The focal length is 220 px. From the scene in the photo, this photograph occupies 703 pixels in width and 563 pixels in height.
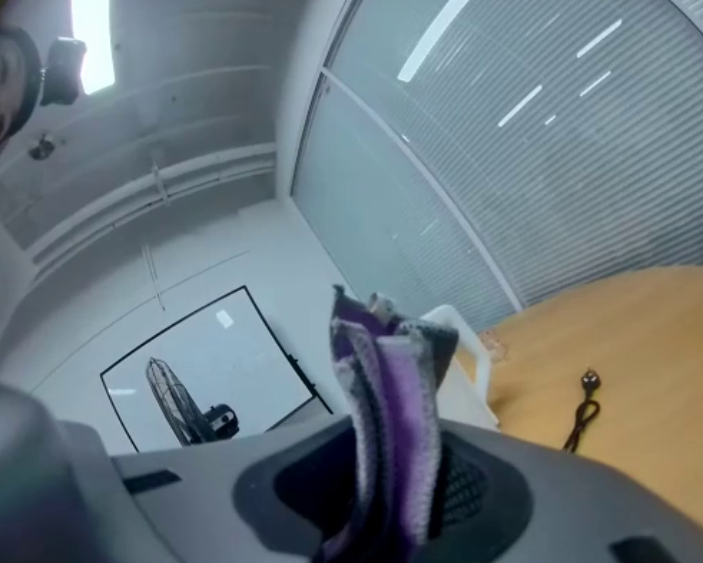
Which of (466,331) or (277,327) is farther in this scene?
(277,327)

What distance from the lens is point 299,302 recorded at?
165.2 cm

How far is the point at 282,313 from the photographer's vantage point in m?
1.607

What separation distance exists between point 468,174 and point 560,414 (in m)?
0.787

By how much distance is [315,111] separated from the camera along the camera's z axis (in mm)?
1165

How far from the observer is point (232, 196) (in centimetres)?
192.2

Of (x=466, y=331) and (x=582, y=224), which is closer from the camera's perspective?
(x=466, y=331)

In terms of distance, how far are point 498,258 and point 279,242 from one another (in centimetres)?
161.2

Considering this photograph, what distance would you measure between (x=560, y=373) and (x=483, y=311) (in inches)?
24.48

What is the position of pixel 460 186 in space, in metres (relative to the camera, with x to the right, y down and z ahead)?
(0.402, -0.374, 0.736)

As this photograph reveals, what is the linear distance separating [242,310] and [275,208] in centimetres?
101.8

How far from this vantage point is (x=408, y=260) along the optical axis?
3.659ft

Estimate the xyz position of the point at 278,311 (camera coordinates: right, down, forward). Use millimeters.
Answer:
(-551, 217, 1608)

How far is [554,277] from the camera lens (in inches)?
22.19

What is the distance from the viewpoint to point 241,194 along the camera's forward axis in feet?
6.396

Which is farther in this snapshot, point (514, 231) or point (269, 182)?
point (269, 182)

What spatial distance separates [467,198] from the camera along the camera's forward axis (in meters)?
0.732
